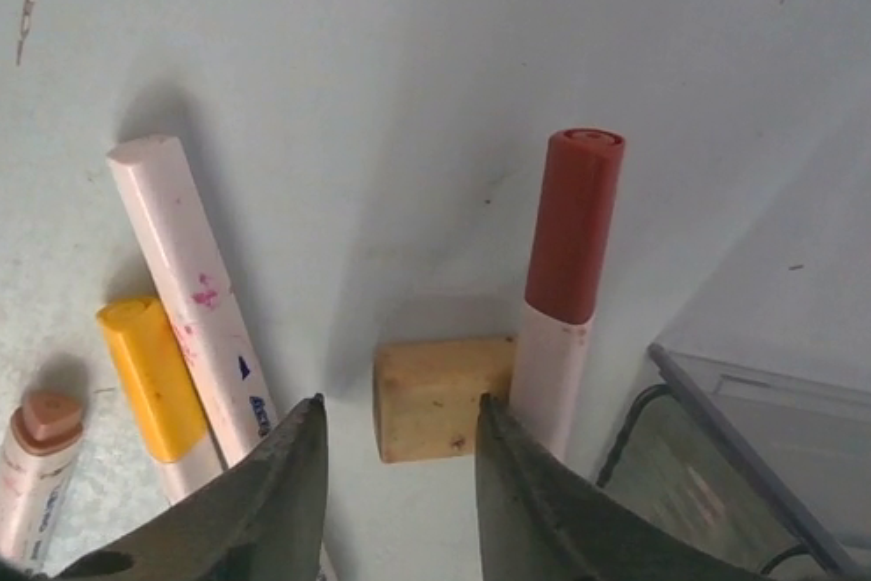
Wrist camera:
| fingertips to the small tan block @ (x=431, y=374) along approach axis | 0.6 cm. |
